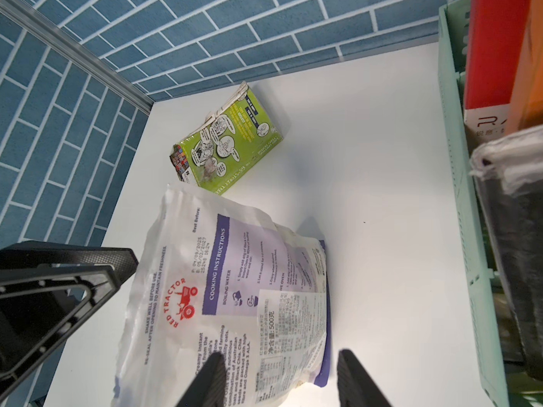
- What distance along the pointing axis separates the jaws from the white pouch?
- 0.08 metres
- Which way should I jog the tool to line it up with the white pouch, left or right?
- left
